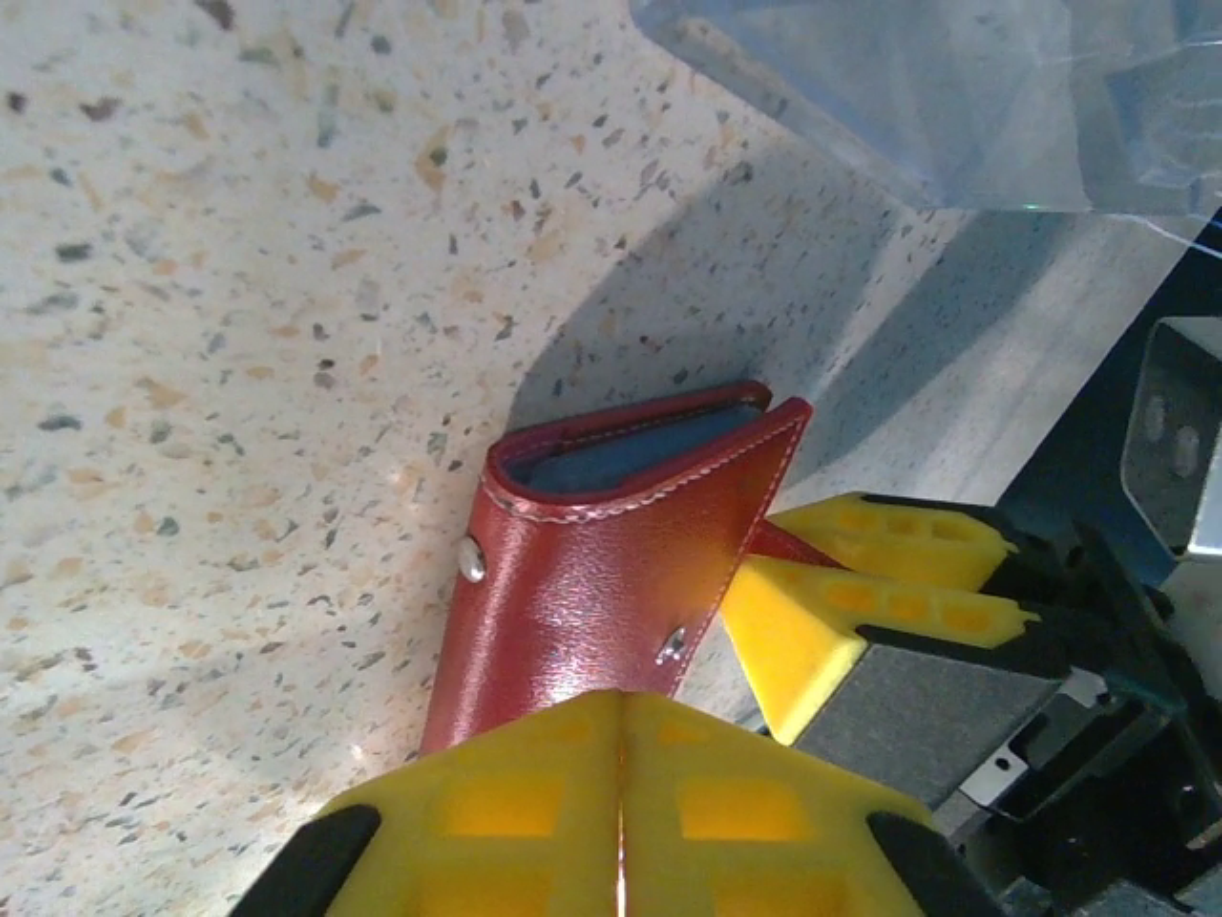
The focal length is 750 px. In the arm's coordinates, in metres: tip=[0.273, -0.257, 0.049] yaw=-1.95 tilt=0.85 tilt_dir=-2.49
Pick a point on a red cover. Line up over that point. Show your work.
Red cover: at (592, 581)
Spot straight below the gripper: (478, 582)
Error right in the image ~ 0.015 m
Error up in the image ~ -0.007 m
Image right, in the arm's axes = (cos(yaw), sin(yaw)) = (cos(-1.95), sin(-1.95)) = (-0.370, -0.929)
Image up, in the arm's axes = (-sin(yaw), cos(yaw)) = (0.929, -0.370)
Move = error right * image right + error up * image up = 0.015 * (-0.370, -0.929) + (-0.007) * (0.929, -0.370) = (-0.012, -0.011) m
New position = tip + move = (0.273, -0.257) + (-0.012, -0.011) = (0.261, -0.268) m
Length of the move = sqrt((-0.012)**2 + (-0.011)**2) = 0.016 m
Lined up before moving (within 0.02 m)? 0.016 < 0.02, so yes
